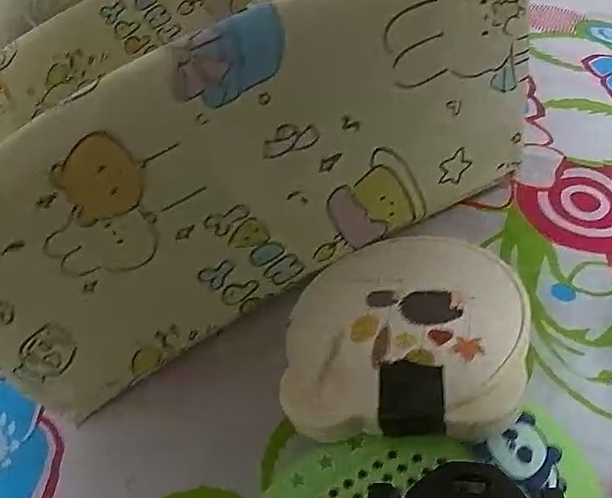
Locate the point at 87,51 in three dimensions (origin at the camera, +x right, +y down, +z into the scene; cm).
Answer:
(-11.2, -9.9, 23.0)

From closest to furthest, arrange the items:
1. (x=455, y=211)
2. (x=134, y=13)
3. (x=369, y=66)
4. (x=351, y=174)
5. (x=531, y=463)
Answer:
1. (x=531, y=463)
2. (x=369, y=66)
3. (x=351, y=174)
4. (x=455, y=211)
5. (x=134, y=13)

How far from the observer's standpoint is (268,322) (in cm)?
17.9

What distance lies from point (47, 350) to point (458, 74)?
0.148 m

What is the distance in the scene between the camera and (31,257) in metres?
0.125

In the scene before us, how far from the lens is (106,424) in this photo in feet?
0.558

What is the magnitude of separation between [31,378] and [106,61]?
0.519 feet

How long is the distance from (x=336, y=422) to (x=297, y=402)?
0.013 meters

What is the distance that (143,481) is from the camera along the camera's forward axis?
152 mm

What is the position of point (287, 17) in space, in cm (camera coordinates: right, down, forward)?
(-0.8, -5.6, 11.9)

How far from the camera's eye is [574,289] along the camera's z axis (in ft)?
0.519

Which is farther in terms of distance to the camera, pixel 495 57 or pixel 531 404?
pixel 495 57

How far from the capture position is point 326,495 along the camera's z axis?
0.415 feet

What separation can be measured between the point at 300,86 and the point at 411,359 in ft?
0.258

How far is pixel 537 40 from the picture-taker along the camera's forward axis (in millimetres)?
288

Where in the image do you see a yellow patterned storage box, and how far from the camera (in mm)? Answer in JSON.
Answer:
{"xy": [199, 144], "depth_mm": 129}

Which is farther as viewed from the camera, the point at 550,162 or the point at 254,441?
the point at 550,162

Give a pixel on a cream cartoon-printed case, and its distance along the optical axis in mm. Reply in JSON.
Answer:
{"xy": [408, 332], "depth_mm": 145}

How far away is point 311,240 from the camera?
0.168 m
